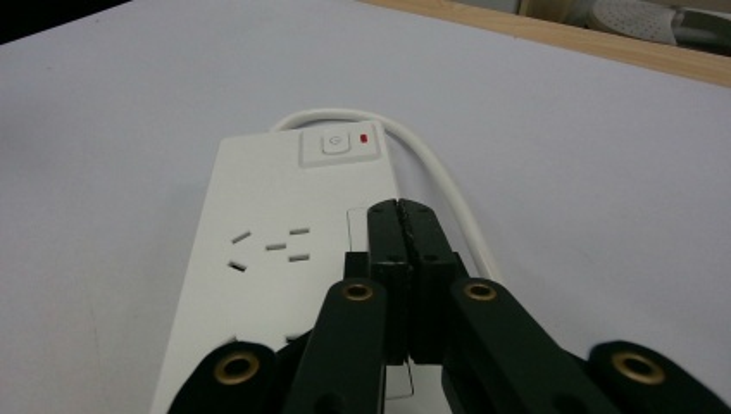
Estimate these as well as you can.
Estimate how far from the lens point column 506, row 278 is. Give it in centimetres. 15.6 cm
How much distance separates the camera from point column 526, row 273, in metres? 0.156 m
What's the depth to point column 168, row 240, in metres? 0.181 m
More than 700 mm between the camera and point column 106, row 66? Nope
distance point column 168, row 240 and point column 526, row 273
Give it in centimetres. 16.5 cm
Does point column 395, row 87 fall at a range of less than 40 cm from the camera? Yep
